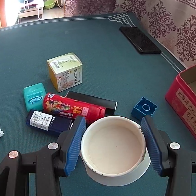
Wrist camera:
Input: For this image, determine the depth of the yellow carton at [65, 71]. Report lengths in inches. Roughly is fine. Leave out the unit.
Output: 9
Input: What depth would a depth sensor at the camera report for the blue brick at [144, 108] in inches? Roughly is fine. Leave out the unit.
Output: 9
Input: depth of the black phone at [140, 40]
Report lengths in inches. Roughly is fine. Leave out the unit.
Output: 15
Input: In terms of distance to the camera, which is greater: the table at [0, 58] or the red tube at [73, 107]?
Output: table
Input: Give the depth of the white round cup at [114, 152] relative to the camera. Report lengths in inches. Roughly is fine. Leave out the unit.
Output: 4
